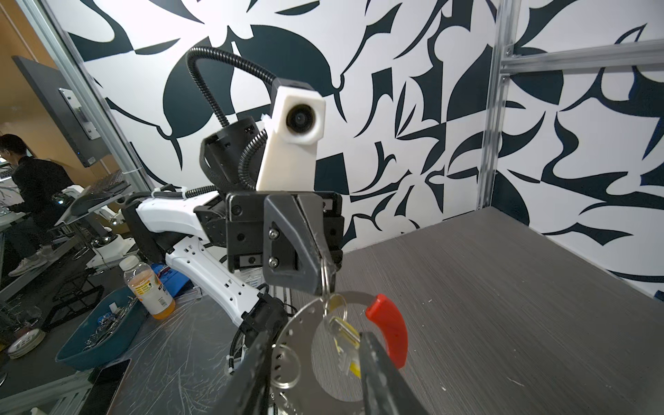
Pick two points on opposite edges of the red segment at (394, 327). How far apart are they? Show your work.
Actual size ≈ 1.4 cm
Edge pixels: (382, 335), (404, 322)
Apparent size = √((404 − 382)² + (335 − 322)²) = 26 px
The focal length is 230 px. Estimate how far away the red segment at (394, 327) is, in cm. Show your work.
Distance from the camera = focal length × actual size ÷ apparent size = 230 × 1.4 ÷ 26 = 12.4 cm
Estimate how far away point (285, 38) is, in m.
0.550
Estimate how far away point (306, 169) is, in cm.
19.7
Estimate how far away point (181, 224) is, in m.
0.393
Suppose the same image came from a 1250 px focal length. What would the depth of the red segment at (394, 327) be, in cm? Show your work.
Distance from the camera = focal length × actual size ÷ apparent size = 1250 × 1.4 ÷ 26 = 67.3 cm
